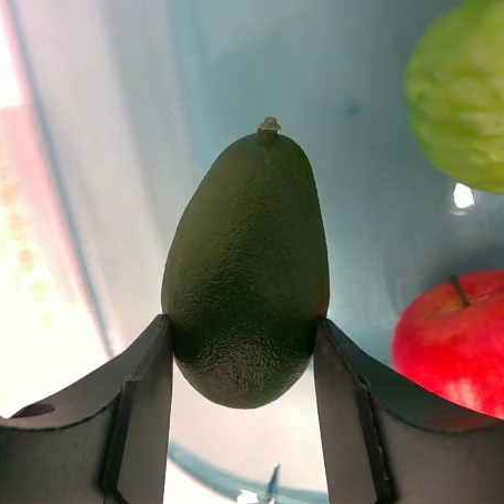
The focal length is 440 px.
What is the camera-relative position of the food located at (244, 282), in inches, with the axes x right, y down, z forward?
(-0.1, 0.1, 5.0)
What is the camera-relative position of the red apple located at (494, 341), in inches, with the axes x right, y down, z forward?
(3.6, 1.1, 6.5)
